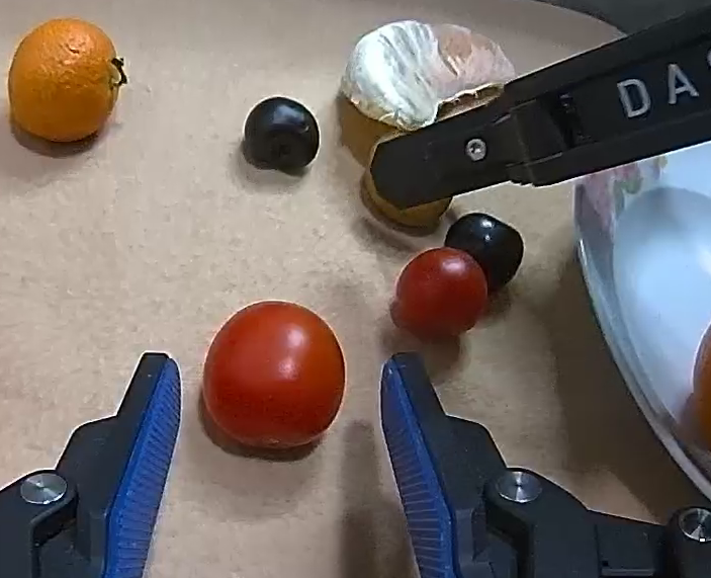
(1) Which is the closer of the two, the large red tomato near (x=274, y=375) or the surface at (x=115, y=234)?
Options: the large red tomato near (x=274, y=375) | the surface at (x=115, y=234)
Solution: the large red tomato near (x=274, y=375)
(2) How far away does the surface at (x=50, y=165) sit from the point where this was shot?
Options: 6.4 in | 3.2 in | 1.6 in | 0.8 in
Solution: 6.4 in
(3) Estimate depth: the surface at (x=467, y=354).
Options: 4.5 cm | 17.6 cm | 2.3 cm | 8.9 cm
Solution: 17.6 cm
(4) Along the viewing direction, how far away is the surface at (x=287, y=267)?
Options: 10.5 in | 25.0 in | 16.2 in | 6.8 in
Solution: 6.8 in
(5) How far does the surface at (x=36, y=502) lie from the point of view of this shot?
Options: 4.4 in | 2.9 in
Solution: 2.9 in
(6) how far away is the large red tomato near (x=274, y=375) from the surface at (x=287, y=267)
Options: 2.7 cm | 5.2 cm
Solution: 5.2 cm
